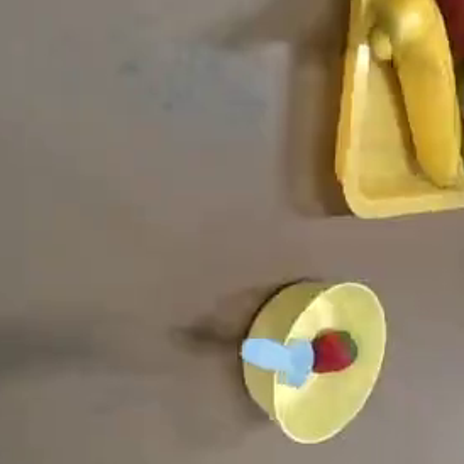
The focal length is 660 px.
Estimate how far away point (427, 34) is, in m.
0.427
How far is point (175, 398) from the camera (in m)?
0.427
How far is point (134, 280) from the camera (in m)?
0.379
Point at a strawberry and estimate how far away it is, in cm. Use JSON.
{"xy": [332, 351], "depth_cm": 49.4}
